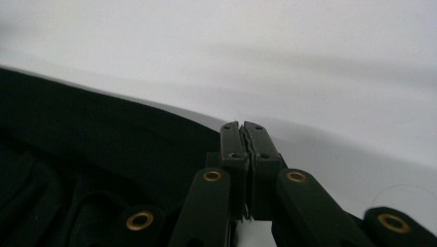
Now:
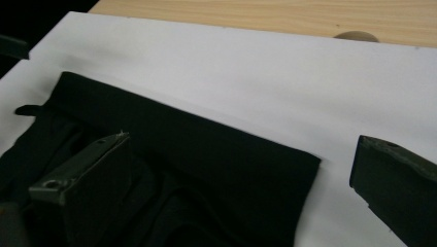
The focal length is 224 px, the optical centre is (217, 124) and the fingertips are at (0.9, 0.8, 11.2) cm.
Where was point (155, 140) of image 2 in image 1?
[71, 136]
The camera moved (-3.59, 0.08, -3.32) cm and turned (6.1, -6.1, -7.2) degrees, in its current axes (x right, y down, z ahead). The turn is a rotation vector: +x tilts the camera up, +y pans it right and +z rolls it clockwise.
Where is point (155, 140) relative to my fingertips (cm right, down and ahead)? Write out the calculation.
Same point in image 1: (71, 136)
Lens distortion: small
Without the rotation = (71, 136) rotated by (-6.1, 6.1, 7.2) degrees = (100, 143)
Disparity in x = 100 - 155 = -55 px
Pixels from centre = 100 - 217 = -117 px
Depth = (focal length · move right - pixels from centre · move ahead) / disparity = (224 · (-3.59) - (-117) · (-3.32)) / (-55) = (-804.16 - 388.44) / (-55) = -1192.6 / (-55) = 21.7 cm
Right of the camera = (x - centre x) · depth / focal length = (155 - 217) · 21.7 / 224 = -6.0 cm
Down from the camera = (y - centre y) · depth / focal length = (140 - 124) · 21.7 / 224 = 1.6 cm
From the fingertips = (right, down, depth) - fingertips = (-6.0, 1.6, 21.7) - (0.9, 0.8, 11.2) = (-6.9, 0.8, 10.5) cm
If I closed now, would that point be between the fingertips? no
